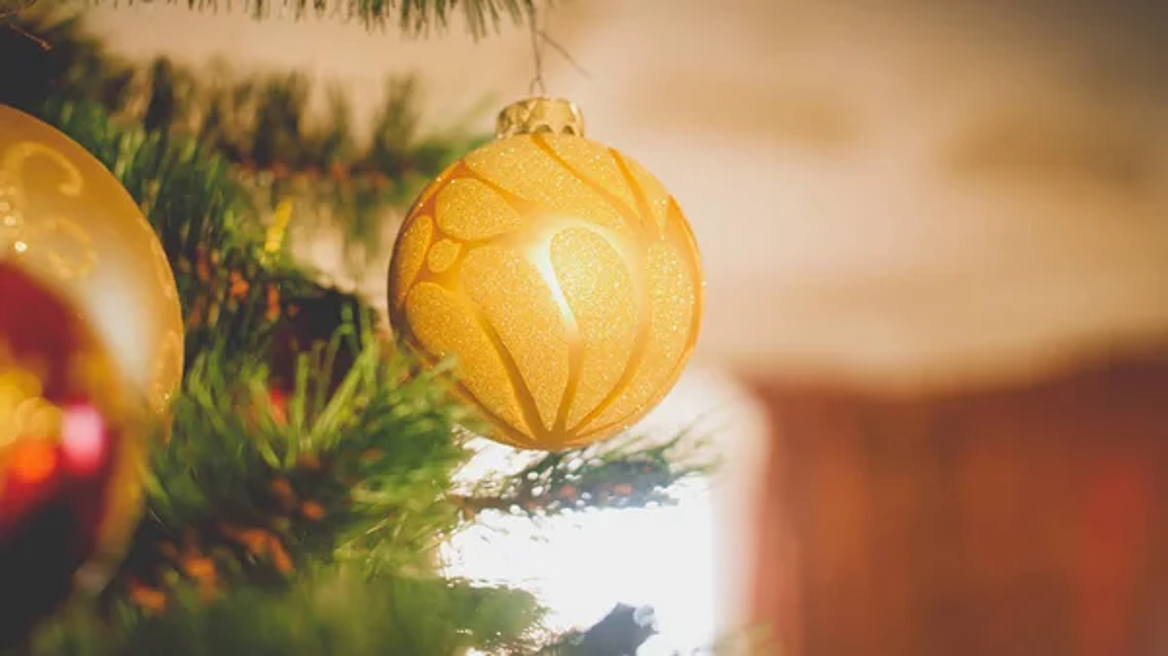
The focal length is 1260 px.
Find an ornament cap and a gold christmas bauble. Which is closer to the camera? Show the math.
Ornament cap: pixel (540, 117), depth ≈ 29.8 cm
Gold christmas bauble: pixel (549, 283), depth ≈ 26.2 cm
Comparison: 26.2 < 29.8
Closer to the camera: gold christmas bauble
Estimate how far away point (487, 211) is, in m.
0.27
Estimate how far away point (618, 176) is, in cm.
27.5
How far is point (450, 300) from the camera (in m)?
0.27
